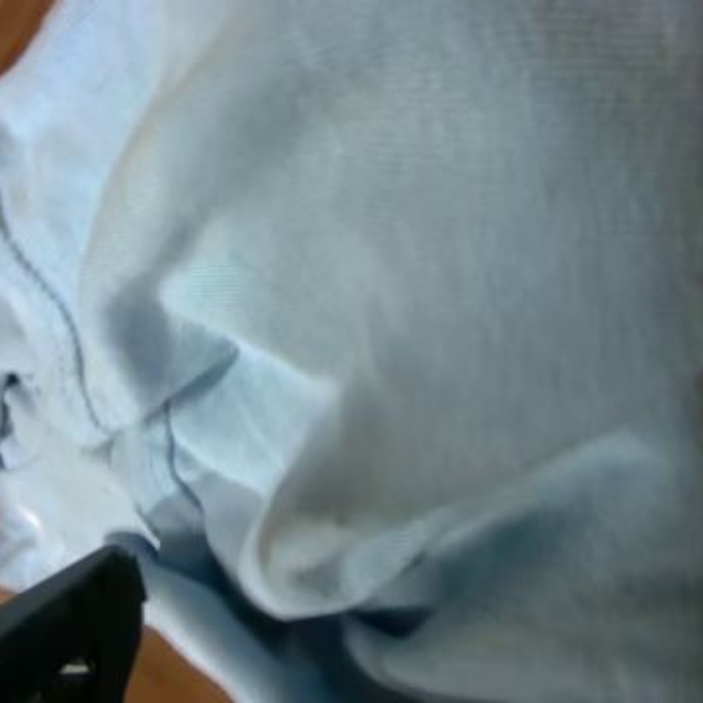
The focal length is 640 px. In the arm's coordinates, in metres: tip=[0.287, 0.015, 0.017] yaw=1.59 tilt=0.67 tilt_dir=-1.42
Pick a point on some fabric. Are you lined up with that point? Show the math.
Fabric: at (289, 264)
Where the gripper would land if lowered straight down: (403, 581)
Error right in the picture ≈ -0.020 m
Error up in the picture ≈ 0.045 m
Picture right, in the arm's axes = (cos(yaw), sin(yaw)) = (cos(1.59), sin(1.59)) = (-0.019, 1.000)
Picture up, in the arm's axes = (-sin(yaw), cos(yaw)) = (-1.000, -0.019)
Move = error right × picture right + error up × picture up = -0.020 × (-0.019, 1.000) + 0.045 × (-1.000, -0.019) = (-0.045, -0.021) m
New position = tip + move = (0.287, 0.015) + (-0.045, -0.021) = (0.242, -0.006) m
Length of the move = √((-0.045)² + (-0.021)²) = 0.050 m
Lined up (within 0.02 m)? 0.050 ≥ 0.02, so no
